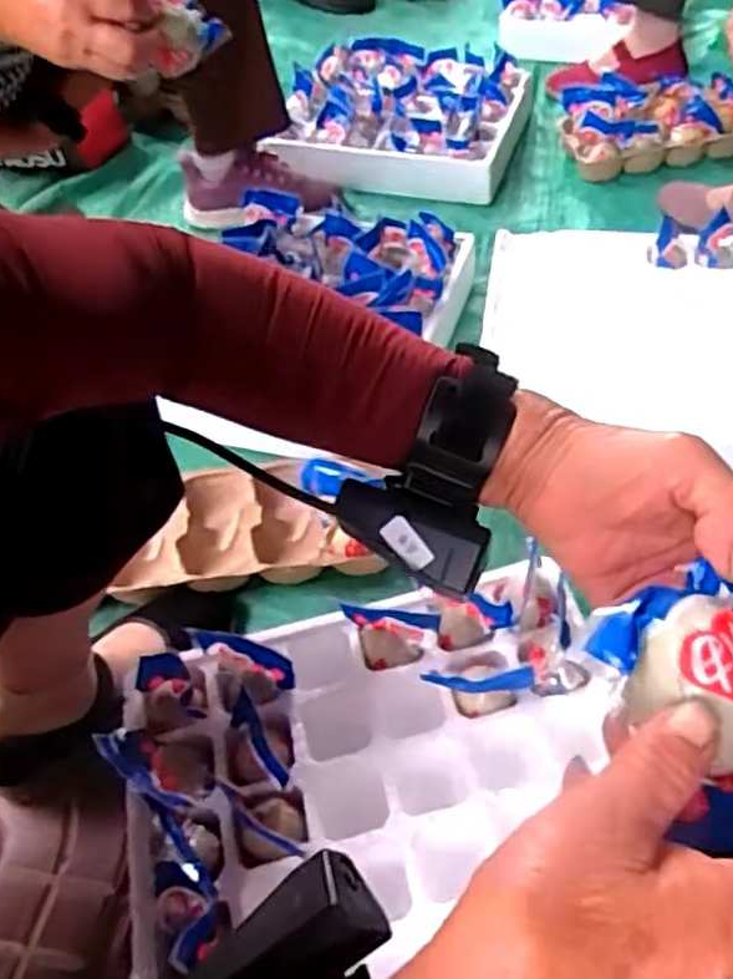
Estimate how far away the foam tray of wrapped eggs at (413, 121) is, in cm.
132.1
